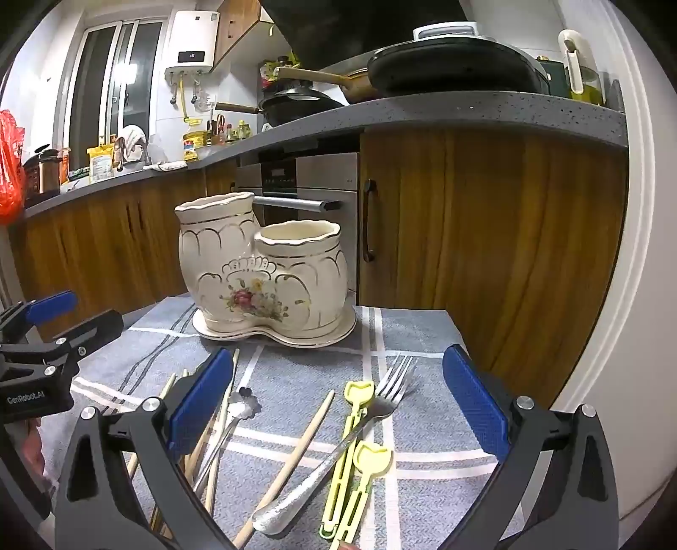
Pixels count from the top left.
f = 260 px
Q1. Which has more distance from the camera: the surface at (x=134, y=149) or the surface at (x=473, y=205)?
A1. The surface at (x=134, y=149).

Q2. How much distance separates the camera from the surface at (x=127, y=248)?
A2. 972 millimeters.

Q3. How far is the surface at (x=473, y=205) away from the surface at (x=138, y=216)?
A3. 1334 millimeters.

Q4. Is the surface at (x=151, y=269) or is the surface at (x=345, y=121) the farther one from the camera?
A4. The surface at (x=151, y=269).

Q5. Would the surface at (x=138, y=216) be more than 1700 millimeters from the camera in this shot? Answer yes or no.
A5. No.

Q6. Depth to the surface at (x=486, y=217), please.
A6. 303 millimeters.

